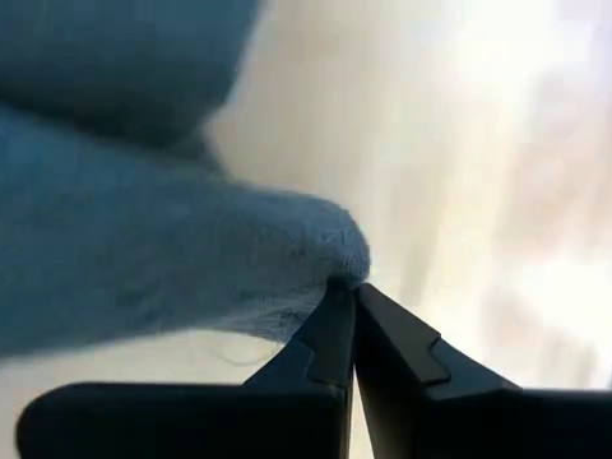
Prompt: Is the gap between the camera and the spot at pixel column 366, row 383 smaller than 4 centimetres? Return a boolean.
Response: False

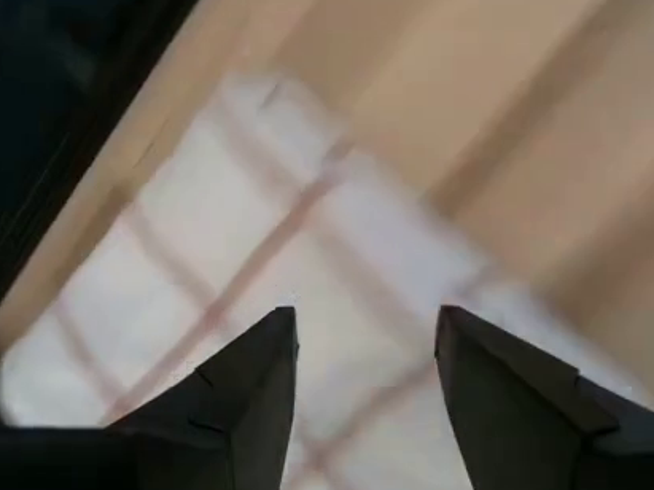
Prompt: Is the gap between the camera and the spot at pixel column 650, row 46 smaller than 36 centimetres? Return a boolean.
Response: True

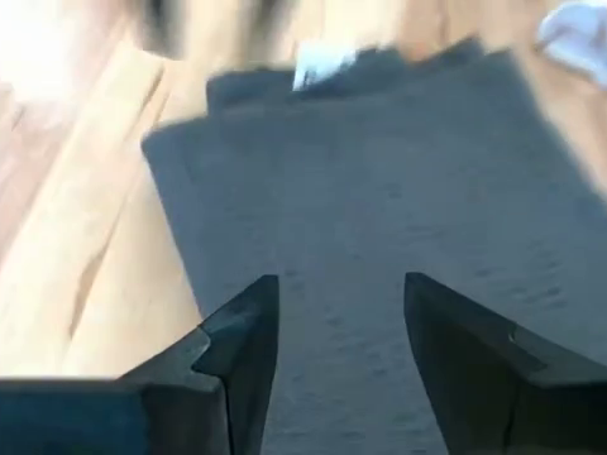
Prompt: Is the gap between the camera and the spot at pixel column 197, row 258 smaller than 10 centimetres? Return a boolean.
Response: False

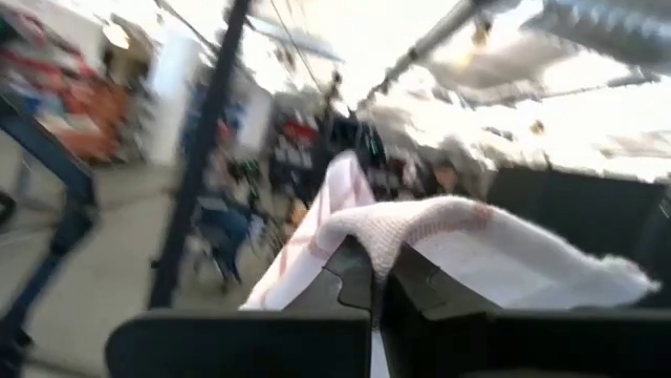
Prompt: Is the gap between the camera and the spot at pixel column 557, row 118 smaller than 160 centimetres? Return a boolean.
Response: False

